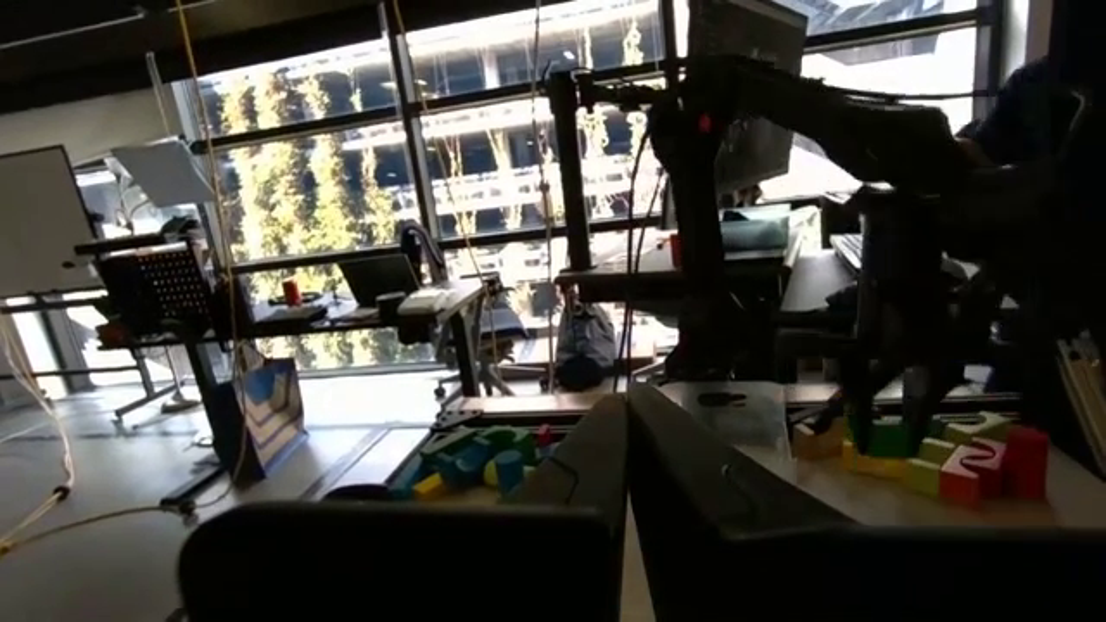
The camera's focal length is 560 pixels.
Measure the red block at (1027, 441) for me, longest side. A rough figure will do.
It's about 7 cm long.
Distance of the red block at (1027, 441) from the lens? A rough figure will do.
Looks like 50 cm.
